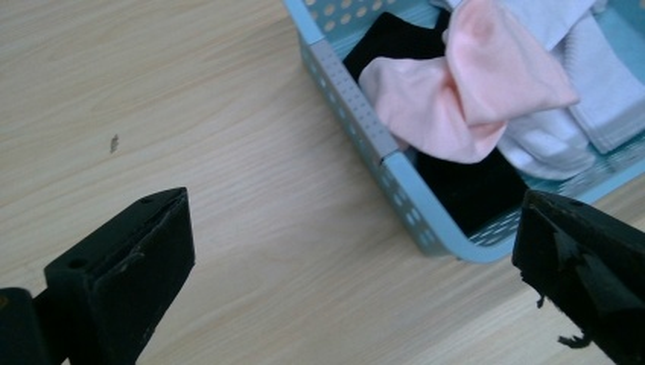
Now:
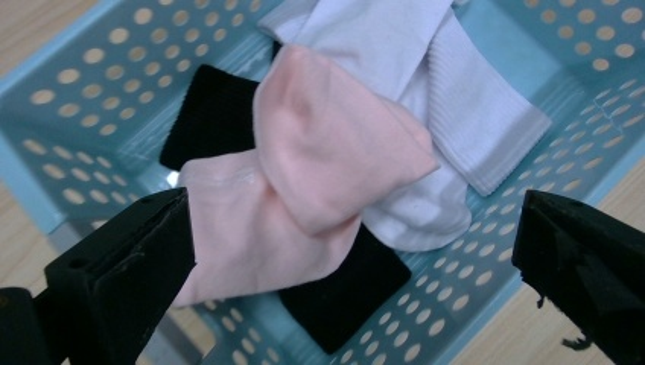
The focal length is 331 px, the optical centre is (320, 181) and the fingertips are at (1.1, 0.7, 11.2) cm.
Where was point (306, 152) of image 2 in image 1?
[478, 61]
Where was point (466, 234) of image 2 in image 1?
[587, 172]
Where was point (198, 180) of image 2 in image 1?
[389, 64]
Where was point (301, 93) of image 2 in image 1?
[486, 18]
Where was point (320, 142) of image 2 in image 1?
[494, 53]
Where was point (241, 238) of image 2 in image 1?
[423, 102]
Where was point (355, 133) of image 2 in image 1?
[520, 55]
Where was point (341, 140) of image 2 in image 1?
[509, 55]
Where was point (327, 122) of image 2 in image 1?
[503, 40]
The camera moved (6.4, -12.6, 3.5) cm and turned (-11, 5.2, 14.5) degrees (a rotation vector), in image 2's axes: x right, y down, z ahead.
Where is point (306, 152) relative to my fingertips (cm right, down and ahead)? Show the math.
Match in image 1: (478, 61)
Lens distortion: small
Corrected for the turn = (478, 61) rotated by (11, -5.2, -14.5) degrees = (412, -47)
Shift in y = -47 - 152 = -199 px
Pixels from centre = -47 - 181 = -228 px
Depth = (focal length · move down - pixels from centre · move ahead) / shift = (331 · (-12.6) - (-228) · 3.5) / (-199) = (-4170.6 - (-798)) / (-199) = -3372.6 / (-199) = 16.9 cm
Right of the camera = (x - centre x) · depth / focal length = (306 - 320) · 16.9 / 331 = -0.7 cm
Down from the camera = (y - centre y) · depth / focal length = (152 - 181) · 16.9 / 331 = -1.5 cm
Offset = (right, down, depth) - fingertips = (-0.7, -1.5, 16.9) - (1.1, 0.7, 11.2) = (-1.8, -2.2, 5.7) cm
Is that point where the fingertips would close? no
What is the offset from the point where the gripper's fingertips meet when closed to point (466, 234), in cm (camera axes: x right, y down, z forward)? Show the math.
Match in image 1: (587, 172)
Lens distortion: small
Corrected for the turn = (587, 172) rotated by (11, -5.2, -14.5) degrees = (533, 48)
Shift in y = 48 - 234 = -186 px
Pixels from centre = 48 - 181 = -133 px
Depth = (focal length · move down - pixels from centre · move ahead) / shift = (331 · (-12.6) - (-133) · 3.5) / (-186) = (-4170.6 - (-465.5)) / (-186) = -3705.1 / (-186) = 19.9 cm
Right of the camera = (x - centre x) · depth / focal length = (466 - 320) · 19.9 / 331 = 8.8 cm
Down from the camera = (y - centre y) · depth / focal length = (234 - 181) · 19.9 / 331 = 3.2 cm
Offset = (right, down, depth) - fingertips = (8.8, 3.2, 19.9) - (1.1, 0.7, 11.2) = (7.7, 2.5, 8.7) cm
Is that point where the fingertips would close? no
